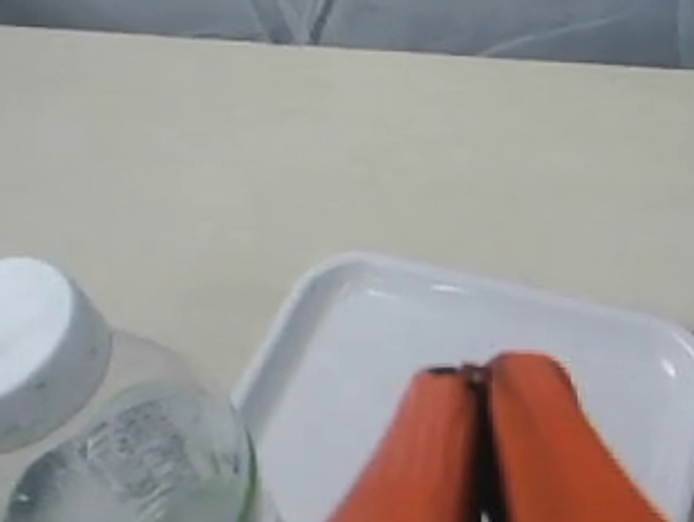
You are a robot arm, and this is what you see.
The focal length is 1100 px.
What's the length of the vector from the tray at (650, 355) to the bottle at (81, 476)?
269 mm.

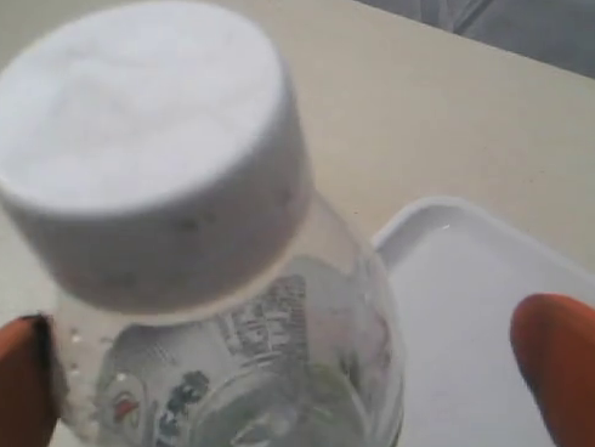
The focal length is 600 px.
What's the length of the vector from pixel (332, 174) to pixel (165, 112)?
297 mm.

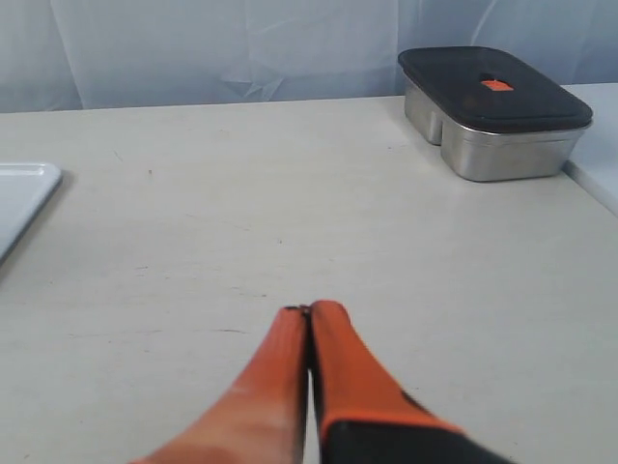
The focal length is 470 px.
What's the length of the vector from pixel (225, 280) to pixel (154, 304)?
56 mm.

